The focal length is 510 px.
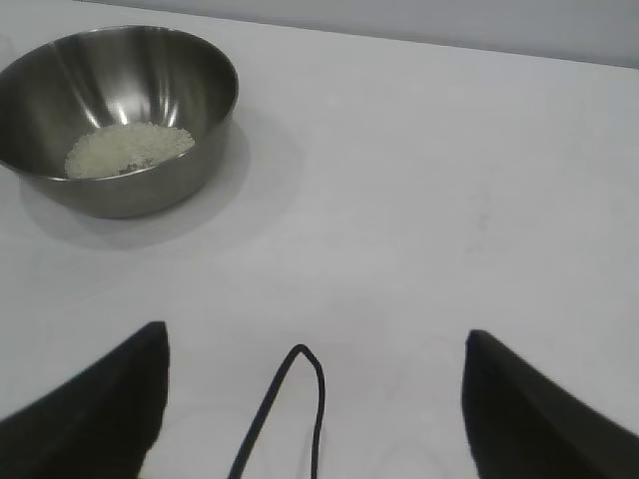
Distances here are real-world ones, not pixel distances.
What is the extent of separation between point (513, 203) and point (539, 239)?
0.035 metres

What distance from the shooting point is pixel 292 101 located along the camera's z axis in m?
0.443

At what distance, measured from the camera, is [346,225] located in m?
0.353

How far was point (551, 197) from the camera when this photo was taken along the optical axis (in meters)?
0.377

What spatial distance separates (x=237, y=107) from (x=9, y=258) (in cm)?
20.6

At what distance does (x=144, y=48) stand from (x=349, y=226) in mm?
210

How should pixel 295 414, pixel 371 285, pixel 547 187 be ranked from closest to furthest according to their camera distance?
1. pixel 295 414
2. pixel 371 285
3. pixel 547 187

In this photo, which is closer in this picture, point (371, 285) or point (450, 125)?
point (371, 285)

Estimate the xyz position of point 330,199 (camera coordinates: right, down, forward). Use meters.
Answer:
(0.006, -0.021, 0.368)

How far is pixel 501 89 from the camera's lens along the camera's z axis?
0.465 meters

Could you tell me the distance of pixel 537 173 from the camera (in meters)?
0.393

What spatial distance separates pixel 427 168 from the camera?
0.393 metres

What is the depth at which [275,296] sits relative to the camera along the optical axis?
31.3cm

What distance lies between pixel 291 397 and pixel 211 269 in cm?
9.8

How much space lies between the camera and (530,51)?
0.537m

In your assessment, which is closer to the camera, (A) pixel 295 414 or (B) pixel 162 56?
(A) pixel 295 414

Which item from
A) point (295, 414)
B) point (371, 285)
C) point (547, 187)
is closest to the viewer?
point (295, 414)

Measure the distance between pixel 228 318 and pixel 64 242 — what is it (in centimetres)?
12.4

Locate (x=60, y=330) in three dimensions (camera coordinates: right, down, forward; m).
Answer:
(-0.149, 0.058, 0.294)

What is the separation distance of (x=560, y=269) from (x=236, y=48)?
35.2cm

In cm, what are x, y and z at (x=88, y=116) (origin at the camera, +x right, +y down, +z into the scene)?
(-17.8, -8.5, 39.3)

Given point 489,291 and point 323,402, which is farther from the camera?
point 489,291

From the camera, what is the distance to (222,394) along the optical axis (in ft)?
0.896
